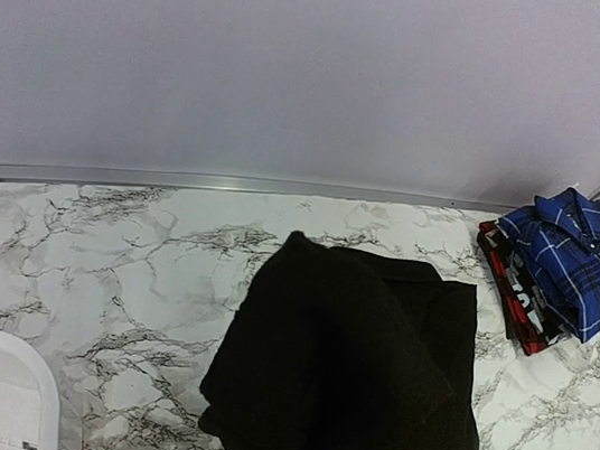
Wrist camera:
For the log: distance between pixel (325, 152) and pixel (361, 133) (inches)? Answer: About 2.1 inches, straight-line.
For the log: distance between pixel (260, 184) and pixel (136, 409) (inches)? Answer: About 12.4 inches, straight-line.
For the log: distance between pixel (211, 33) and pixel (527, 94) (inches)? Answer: About 15.5 inches, straight-line.
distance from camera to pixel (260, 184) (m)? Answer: I'd estimate 0.498 meters.
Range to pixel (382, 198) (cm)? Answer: Approximately 55.4 centimeters.
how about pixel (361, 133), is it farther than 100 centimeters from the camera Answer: No
